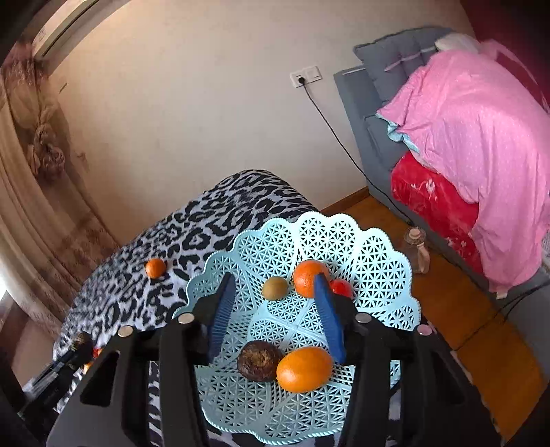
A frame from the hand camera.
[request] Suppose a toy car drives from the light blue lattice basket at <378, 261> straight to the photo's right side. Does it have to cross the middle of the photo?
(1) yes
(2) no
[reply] 2
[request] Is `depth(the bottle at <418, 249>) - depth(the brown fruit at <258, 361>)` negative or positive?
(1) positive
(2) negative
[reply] 1
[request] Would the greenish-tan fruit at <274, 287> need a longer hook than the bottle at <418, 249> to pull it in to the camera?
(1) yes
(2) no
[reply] 2
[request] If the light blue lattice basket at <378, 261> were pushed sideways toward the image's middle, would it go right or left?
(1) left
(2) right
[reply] 1
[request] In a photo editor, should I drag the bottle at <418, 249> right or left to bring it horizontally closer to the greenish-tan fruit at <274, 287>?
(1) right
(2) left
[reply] 2
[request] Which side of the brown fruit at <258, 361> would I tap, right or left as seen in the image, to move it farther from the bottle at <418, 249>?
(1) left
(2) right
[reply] 2
